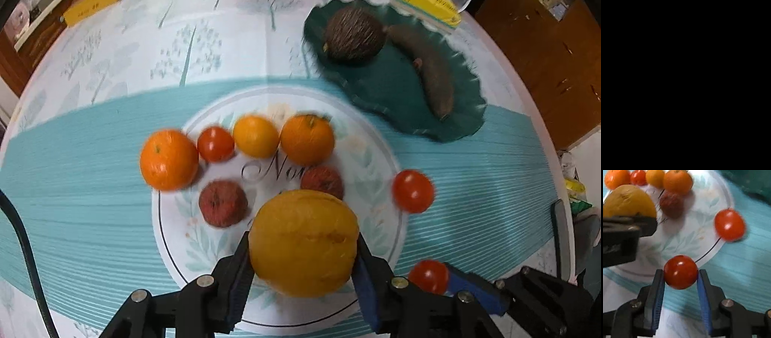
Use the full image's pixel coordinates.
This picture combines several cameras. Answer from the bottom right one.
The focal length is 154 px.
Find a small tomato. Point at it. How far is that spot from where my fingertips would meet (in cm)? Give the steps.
Where the fingertips would meet: pixel (681, 275), depth ≈ 12.9 cm
Small tomato: pixel (680, 271), depth ≈ 11.2 cm
Forward = object depth − fingertip depth = 11.2 − 12.9 = -1.7 cm
Right of the fingertips ≈ -0.1 cm
Down from the fingertips ≈ -0.8 cm
Total distance = √(forward² + right² + down²) = √((-1.7)² + (-0.1)² + (-0.8)²) = 1.9 cm
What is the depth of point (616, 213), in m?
0.12
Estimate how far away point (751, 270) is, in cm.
14.5
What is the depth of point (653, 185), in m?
0.21
